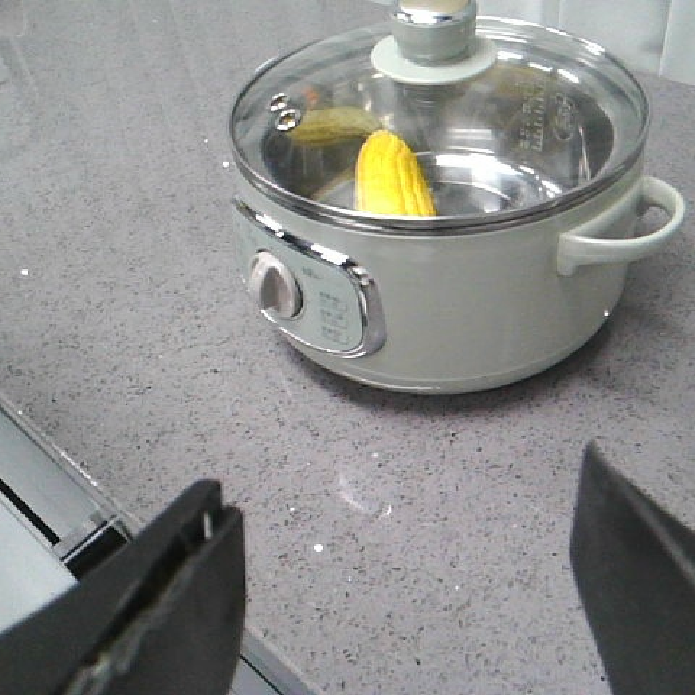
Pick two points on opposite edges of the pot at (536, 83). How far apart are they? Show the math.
Actual span ~ 23.9 cm
Edges: (248, 288), (648, 107)
Span in the image = sqrt((648 - 248)**2 + (288 - 107)**2) = 439 px
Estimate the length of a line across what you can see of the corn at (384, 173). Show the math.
Actual span ~ 4.2 cm
Edges: (356, 173), (422, 173)
Span in the image = 422 - 356 = 66 px
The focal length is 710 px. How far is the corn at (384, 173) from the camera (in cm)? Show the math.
Distance from the camera = focal length * actual span / span in the image = 710 * 4.2 / 66 = 45.2 cm
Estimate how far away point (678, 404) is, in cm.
42.4
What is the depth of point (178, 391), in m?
0.45
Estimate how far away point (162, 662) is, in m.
0.08
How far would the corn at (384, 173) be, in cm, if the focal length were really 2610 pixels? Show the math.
Distance from the camera = focal length * actual span / span in the image = 2610 * 4.2 / 66 = 166.1 cm
